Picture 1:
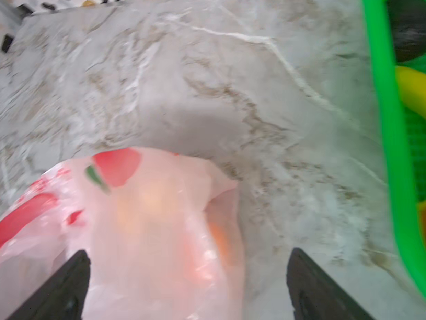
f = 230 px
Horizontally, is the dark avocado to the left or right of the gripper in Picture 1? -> right
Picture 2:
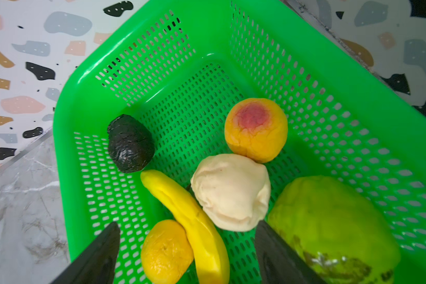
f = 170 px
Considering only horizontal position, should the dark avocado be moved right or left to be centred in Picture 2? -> right
